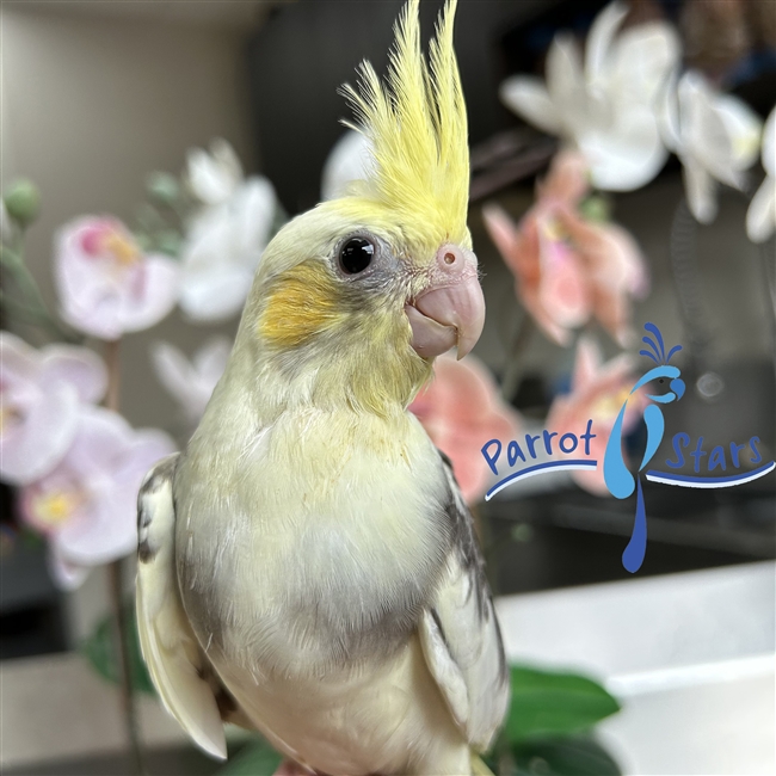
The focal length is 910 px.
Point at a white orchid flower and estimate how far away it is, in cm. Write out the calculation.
Pixel: (222, 234)
Endpoints: (213, 320), (229, 146)
Span in pixels = sqrt((229 - 213)^2 + (320 - 146)^2) = 175 px
Real span ≈ 7.8 cm
Distance = focal length * real span / span in pixels = 910 * 7.8 / 175 = 40.6 cm
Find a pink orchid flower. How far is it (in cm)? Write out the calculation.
Pixel: (568, 258)
Endpoints: (537, 189), (623, 344)
Span in pixels = sqrt((623 - 537)^2 + (344 - 189)^2) = 177 px
Real span ≈ 7.6 cm
Distance = focal length * real span / span in pixels = 910 * 7.6 / 177 = 39.1 cm
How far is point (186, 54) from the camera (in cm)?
48.6
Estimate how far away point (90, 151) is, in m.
0.525
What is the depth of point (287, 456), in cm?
27.7
